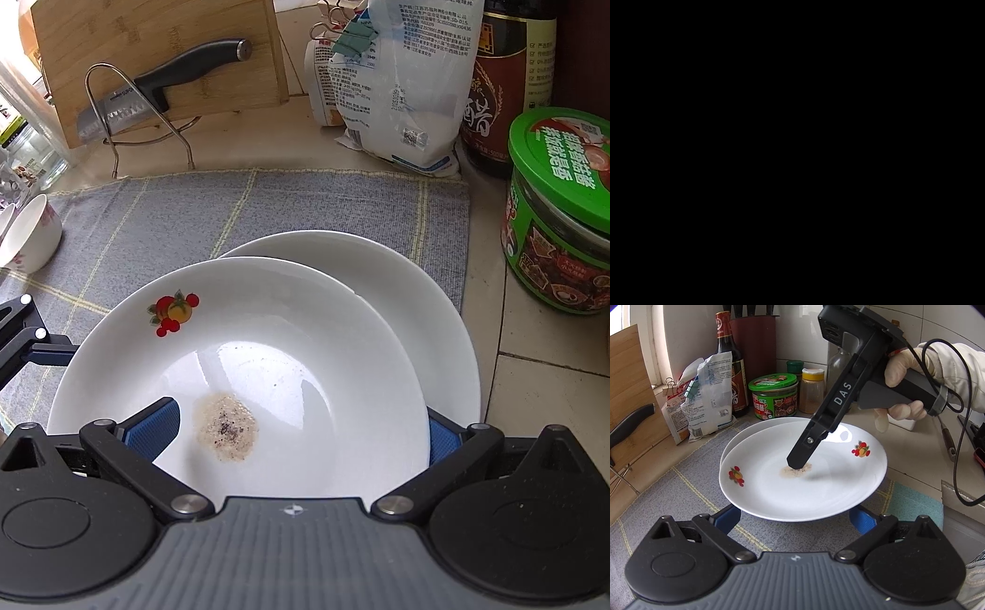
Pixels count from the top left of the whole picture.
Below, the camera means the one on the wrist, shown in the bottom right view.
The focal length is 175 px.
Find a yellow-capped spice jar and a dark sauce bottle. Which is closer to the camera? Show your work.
Yellow-capped spice jar: at (812, 392), depth ≈ 35.5 cm
Dark sauce bottle: at (732, 363), depth ≈ 28.4 cm
Compare the depths: 28.4 < 35.5
Closer to the camera: dark sauce bottle
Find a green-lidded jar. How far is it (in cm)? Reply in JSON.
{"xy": [774, 396], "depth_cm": 31.6}
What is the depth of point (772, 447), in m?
0.200
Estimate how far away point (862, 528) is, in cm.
10.6
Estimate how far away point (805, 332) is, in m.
0.327
